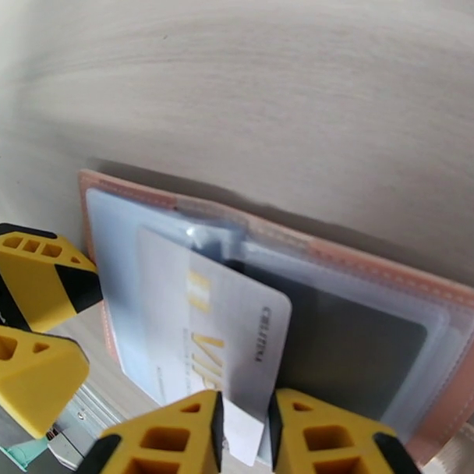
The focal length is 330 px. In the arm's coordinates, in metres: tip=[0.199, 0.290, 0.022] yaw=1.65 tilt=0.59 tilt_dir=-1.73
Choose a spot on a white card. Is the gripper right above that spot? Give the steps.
White card: pixel (215, 324)
Spot straight below the gripper: (259, 404)
Gap right in the image ~ -0.014 m
Gap up in the image ~ 0.025 m
Image right, in the arm's axes = (cos(yaw), sin(yaw)) = (cos(1.65), sin(1.65)) = (-0.079, 0.997)
Image up, in the arm's axes = (-sin(yaw), cos(yaw)) = (-0.997, -0.079)
Move = gap right * image right + gap up * image up = -0.014 * (-0.079, 0.997) + 0.025 * (-0.997, -0.079) = (-0.024, -0.016) m
Goal = tip + move = (0.199, 0.290) + (-0.024, -0.016) = (0.175, 0.274) m
Length of the move = sqrt((-0.024)**2 + (-0.016)**2) = 0.029 m
Lined up (within 0.02 m)? 0.029 >= 0.02, so no
